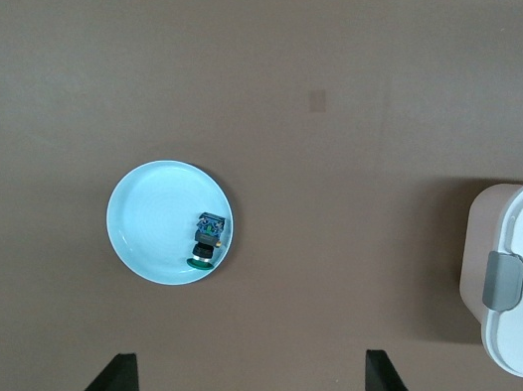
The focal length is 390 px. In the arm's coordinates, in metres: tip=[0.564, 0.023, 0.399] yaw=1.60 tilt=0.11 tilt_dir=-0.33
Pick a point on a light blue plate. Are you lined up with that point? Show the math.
Light blue plate: pixel (157, 203)
Where the gripper would land: (282, 202)
Gap right in the picture ≈ -0.183 m
Gap up in the picture ≈ 0.000 m
Picture right, in the arm's axes = (cos(yaw), sin(yaw)) = (cos(1.60), sin(1.60)) = (-0.029, 1.000)
Picture up, in the arm's axes = (-sin(yaw), cos(yaw)) = (-1.000, -0.029)
Move = gap right * picture right + gap up * picture up = -0.183 * (-0.029, 1.000) + 0.000 * (-1.000, -0.029) = (0.005, -0.183) m
New position = tip + move = (0.564, 0.023) + (0.005, -0.183) = (0.569, -0.160) m
Length of the move = sqrt(0.005^2 + (-0.183)^2) = 0.183 m
Lined up (within 0.02 m)? 0.183 >= 0.02, so no
